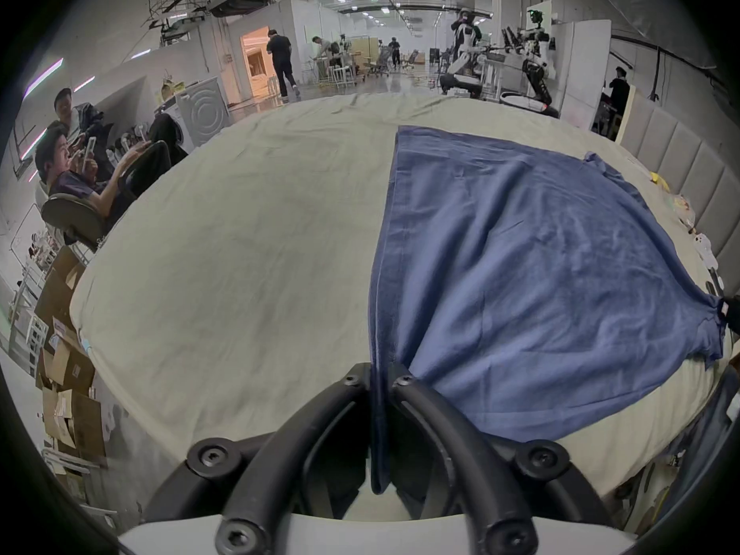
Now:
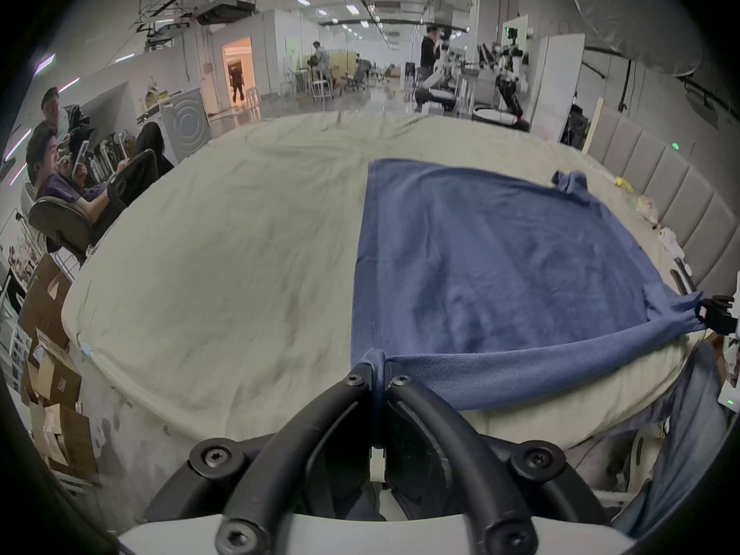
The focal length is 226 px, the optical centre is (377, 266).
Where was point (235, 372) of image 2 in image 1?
[203, 391]
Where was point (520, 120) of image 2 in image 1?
[549, 108]
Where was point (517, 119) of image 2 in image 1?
[546, 107]
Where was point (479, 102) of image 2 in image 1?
[507, 89]
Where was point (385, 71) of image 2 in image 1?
[409, 58]
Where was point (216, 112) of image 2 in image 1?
[238, 102]
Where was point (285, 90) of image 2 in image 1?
[307, 78]
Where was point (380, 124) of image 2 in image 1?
[399, 104]
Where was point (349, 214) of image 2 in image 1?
[350, 203]
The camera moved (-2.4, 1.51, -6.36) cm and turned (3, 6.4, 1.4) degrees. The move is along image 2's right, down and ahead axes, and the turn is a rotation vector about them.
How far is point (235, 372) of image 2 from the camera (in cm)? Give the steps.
In image 1: (203, 391)
Lens distortion: too large to triangulate
Estimated depth ≈ 18.0 cm
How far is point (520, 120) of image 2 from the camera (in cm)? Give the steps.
In image 1: (549, 108)
Lens distortion: too large to triangulate
Estimated depth ≈ 199.7 cm
